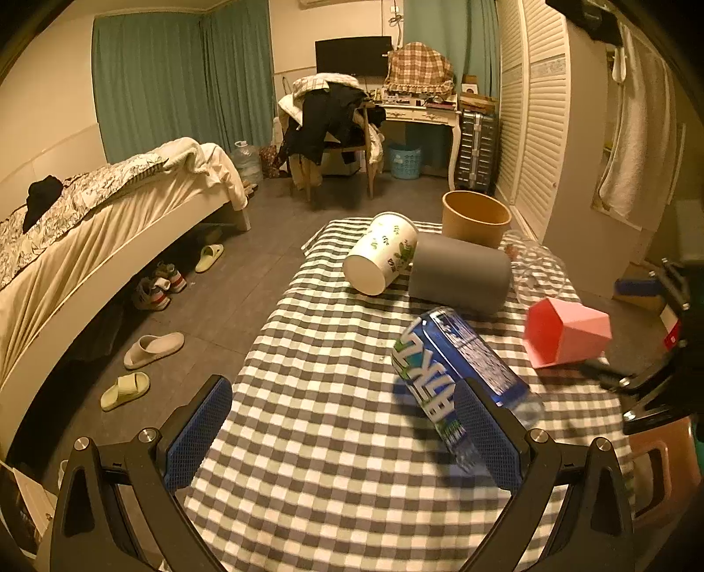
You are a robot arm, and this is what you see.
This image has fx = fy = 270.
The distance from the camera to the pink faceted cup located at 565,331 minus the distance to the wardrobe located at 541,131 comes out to -80.5 cm.
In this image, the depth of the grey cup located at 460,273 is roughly 24.1 cm.
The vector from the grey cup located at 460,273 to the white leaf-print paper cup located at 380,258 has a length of 8.2 cm.
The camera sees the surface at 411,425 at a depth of 19.0 cm.
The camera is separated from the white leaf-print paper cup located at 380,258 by 27.0 cm.
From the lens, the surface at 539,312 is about 21.9 cm away.
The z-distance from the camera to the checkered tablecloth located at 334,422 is 19.6 cm.
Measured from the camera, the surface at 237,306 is 107.3 cm away.
